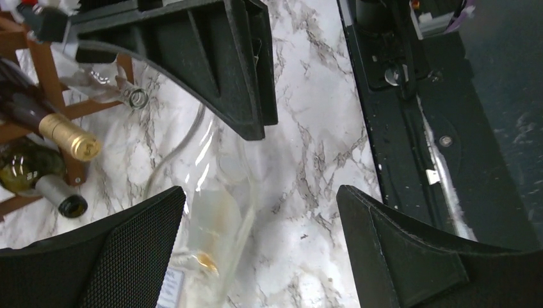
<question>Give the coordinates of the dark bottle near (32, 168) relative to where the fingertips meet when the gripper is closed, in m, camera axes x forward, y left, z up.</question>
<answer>0.209, 0.308, 0.004</answer>
